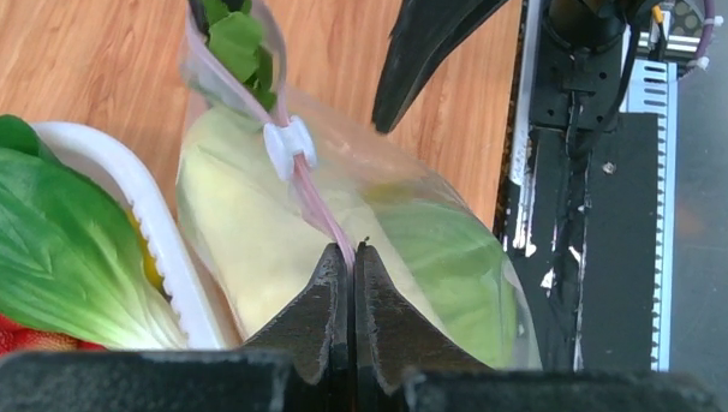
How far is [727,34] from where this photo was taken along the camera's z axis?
0.44 meters

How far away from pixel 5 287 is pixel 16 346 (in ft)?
0.30

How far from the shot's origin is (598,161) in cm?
42.4

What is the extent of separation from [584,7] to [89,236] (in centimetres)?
38.4

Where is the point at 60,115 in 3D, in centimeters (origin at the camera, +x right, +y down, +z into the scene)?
(-28.4, -8.4, 47.7)

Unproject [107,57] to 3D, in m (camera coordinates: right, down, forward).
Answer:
(-0.246, -0.143, 0.488)

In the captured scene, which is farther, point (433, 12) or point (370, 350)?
point (433, 12)

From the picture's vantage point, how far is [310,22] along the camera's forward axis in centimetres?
47.9

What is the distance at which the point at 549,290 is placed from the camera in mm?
407

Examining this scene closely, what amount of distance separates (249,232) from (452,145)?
0.30 meters

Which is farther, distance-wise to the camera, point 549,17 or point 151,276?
point 549,17

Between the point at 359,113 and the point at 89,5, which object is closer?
the point at 359,113

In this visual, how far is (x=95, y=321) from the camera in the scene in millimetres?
319

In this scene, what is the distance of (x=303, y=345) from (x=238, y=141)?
0.10 m

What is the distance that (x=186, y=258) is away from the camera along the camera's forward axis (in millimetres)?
282

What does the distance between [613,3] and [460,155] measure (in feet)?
0.52

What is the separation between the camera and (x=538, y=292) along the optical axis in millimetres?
408

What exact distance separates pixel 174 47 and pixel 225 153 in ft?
1.21

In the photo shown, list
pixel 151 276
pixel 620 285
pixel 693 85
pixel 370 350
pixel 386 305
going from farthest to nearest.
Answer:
pixel 693 85, pixel 620 285, pixel 151 276, pixel 386 305, pixel 370 350

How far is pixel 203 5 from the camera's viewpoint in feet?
0.49

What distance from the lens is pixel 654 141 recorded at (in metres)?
0.43

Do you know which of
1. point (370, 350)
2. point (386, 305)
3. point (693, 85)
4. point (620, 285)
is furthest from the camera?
point (693, 85)

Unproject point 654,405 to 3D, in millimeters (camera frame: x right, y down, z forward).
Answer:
(18, 13, 33)
